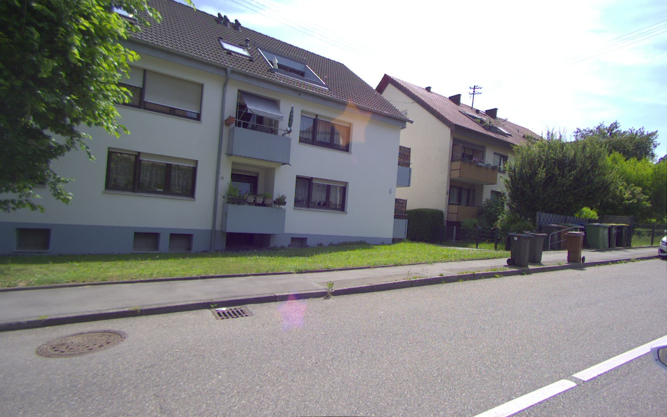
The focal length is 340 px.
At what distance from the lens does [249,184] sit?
1482 centimetres

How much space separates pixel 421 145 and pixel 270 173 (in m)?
13.4

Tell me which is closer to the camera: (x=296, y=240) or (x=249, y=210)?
(x=249, y=210)

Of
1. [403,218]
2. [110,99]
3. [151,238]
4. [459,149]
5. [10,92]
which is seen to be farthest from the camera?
[459,149]

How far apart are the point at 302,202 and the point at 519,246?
8.48 m

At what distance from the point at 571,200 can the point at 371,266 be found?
15.3 m

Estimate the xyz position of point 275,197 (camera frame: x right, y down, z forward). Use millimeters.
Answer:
(-2262, -500, 12842)

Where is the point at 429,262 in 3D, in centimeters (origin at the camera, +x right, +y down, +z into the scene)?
(236, 124, 863)

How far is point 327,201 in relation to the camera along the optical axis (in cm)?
1564

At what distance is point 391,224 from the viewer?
17824mm

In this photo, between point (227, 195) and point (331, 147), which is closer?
point (227, 195)

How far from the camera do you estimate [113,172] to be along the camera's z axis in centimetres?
1119

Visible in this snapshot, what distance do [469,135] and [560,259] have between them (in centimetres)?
1430

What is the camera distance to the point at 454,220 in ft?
78.0

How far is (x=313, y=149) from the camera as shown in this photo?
14.7 metres

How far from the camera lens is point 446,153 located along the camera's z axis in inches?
865

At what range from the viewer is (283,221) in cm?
1412

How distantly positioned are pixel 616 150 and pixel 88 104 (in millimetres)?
46914

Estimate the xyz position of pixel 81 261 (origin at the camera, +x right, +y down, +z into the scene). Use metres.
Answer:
(-4.97, 0.95, 6.66)

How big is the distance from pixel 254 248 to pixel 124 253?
3.57 meters

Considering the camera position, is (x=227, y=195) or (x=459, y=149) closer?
(x=227, y=195)

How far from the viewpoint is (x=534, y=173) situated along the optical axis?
59.2 feet

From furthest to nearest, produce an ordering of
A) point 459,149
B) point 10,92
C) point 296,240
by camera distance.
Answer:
1. point 459,149
2. point 296,240
3. point 10,92
